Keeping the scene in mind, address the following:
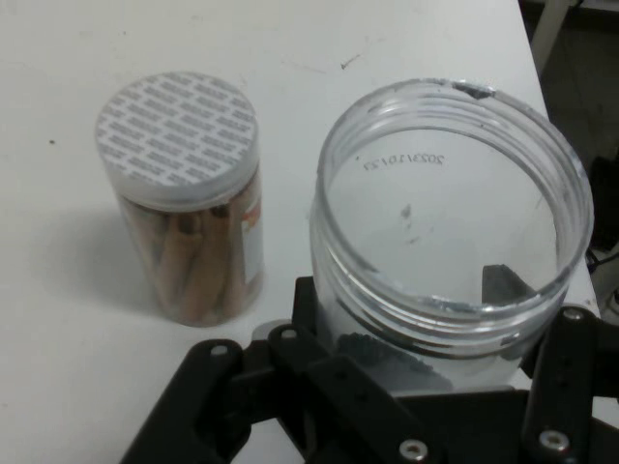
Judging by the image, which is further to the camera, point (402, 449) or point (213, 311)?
point (213, 311)

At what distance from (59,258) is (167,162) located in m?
0.147

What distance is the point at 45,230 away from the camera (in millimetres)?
344

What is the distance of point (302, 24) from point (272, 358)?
383mm

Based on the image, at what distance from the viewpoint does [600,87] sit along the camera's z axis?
1.257 m

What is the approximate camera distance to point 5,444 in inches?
10.88

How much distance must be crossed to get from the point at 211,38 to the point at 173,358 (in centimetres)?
26.0

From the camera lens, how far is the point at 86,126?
1.288 feet

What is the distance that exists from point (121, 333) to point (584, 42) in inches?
53.10

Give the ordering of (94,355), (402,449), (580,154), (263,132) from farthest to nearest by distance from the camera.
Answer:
(580,154), (263,132), (94,355), (402,449)

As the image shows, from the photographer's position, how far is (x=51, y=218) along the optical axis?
349 millimetres

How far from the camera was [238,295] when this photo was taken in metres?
0.302

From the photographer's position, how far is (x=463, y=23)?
0.478 meters

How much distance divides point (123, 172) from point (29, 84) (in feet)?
0.798

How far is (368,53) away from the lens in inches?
17.80

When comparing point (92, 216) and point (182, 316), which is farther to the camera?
point (92, 216)

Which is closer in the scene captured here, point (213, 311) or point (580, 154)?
point (213, 311)

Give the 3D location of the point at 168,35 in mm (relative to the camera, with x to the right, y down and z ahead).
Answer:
(-108, -151, 451)

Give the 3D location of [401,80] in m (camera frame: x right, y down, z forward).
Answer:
(0.069, -0.114, 0.442)

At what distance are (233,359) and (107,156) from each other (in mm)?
123

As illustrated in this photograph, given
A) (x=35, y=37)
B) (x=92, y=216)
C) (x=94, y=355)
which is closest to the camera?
(x=94, y=355)

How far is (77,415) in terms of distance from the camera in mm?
285

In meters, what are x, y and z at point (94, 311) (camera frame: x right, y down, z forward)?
(-0.116, 0.043, 0.316)
